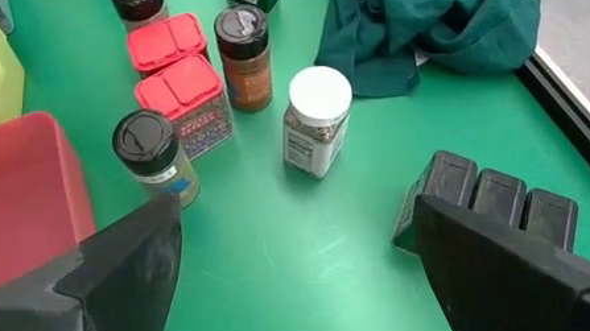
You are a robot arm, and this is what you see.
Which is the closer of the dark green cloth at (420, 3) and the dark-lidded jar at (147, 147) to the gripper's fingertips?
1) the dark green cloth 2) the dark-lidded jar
2
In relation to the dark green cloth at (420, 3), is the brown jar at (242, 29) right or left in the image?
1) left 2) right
1
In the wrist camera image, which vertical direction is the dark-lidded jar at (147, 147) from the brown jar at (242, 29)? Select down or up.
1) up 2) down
2
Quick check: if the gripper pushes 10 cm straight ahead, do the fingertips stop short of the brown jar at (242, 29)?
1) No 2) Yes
2
